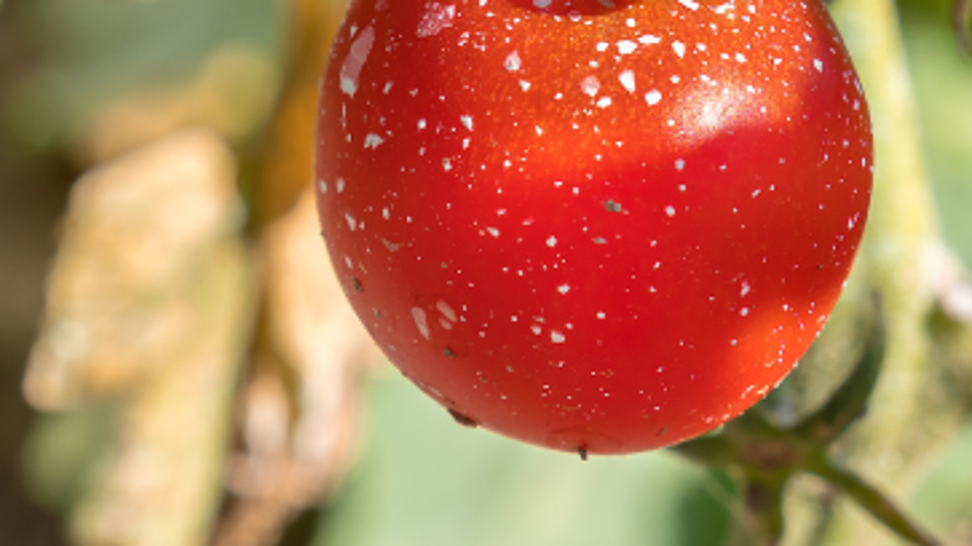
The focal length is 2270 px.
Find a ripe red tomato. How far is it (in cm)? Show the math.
Pixel: (585, 183)
Edges: (333, 49), (826, 311)
Size in pixels = √((826 − 333)² + (311 − 49)²) = 558 px
Actual size ≈ 3.4 cm
Depth = focal length × actual size / size in pixels = 2270 × 3.4 / 558 = 13.8 cm
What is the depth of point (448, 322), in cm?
14.1
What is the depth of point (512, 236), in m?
0.139
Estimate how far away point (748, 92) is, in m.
0.139
